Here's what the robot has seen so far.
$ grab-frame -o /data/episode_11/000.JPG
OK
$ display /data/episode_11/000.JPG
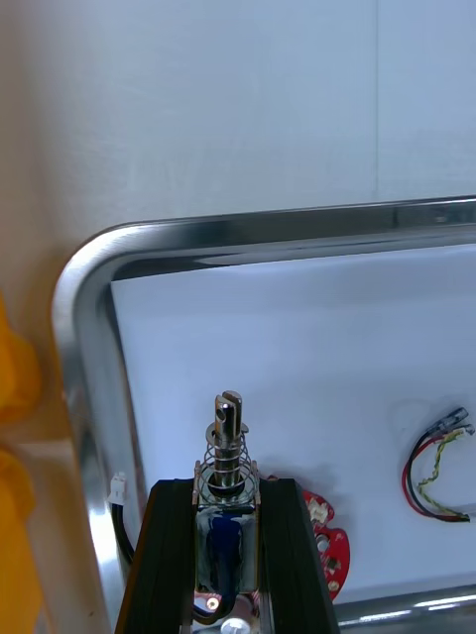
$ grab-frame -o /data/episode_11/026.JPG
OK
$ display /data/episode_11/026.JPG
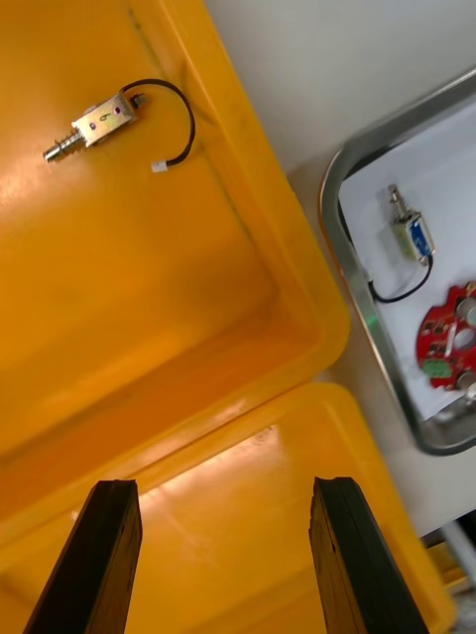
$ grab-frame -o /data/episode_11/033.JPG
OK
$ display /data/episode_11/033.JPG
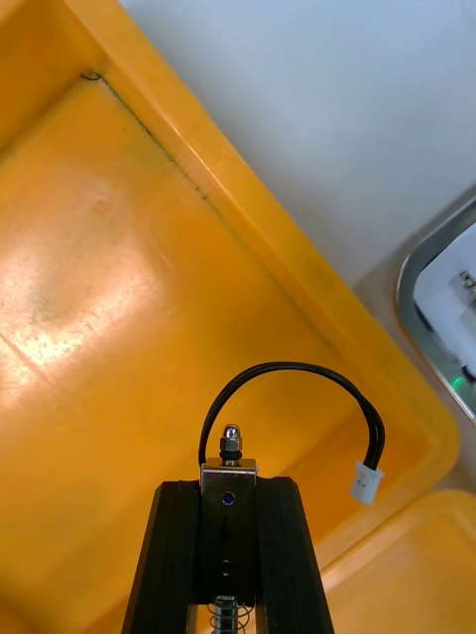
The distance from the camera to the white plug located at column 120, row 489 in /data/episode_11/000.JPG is 18.4 cm.
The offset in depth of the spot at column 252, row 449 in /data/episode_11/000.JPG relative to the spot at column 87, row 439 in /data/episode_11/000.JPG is 3.8 cm.
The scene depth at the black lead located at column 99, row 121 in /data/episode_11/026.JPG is 19.5 cm.
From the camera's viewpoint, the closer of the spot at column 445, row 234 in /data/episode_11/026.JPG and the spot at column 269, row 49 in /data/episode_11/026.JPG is the spot at column 269, row 49 in /data/episode_11/026.JPG.
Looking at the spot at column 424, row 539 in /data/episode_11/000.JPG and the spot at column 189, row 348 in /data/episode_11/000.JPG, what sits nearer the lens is the spot at column 189, row 348 in /data/episode_11/000.JPG.
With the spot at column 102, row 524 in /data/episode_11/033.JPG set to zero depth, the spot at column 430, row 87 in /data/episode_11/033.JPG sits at -3.8 cm.
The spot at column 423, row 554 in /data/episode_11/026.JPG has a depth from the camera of 29.2 cm.
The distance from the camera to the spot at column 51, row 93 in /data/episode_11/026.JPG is 20.2 cm.
